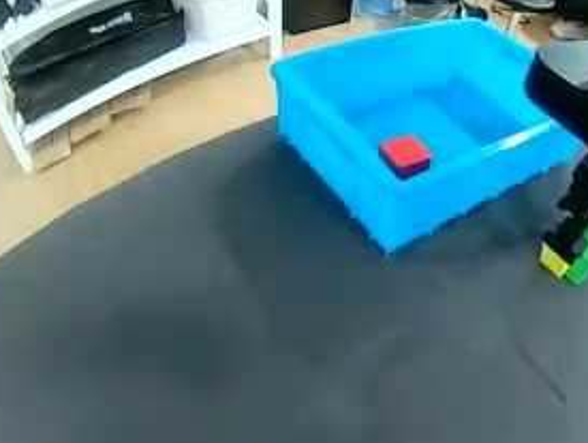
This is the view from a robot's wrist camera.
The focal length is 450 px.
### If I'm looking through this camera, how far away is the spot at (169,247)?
328 millimeters

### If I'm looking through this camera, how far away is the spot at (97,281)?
315 millimeters

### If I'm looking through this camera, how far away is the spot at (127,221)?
350 millimeters

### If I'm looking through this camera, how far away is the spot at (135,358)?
272 millimeters

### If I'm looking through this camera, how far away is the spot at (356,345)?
264 millimeters

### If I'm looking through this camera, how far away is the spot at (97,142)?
1627 millimeters

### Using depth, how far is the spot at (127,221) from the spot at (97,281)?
56 millimeters

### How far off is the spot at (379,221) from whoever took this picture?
291 millimeters

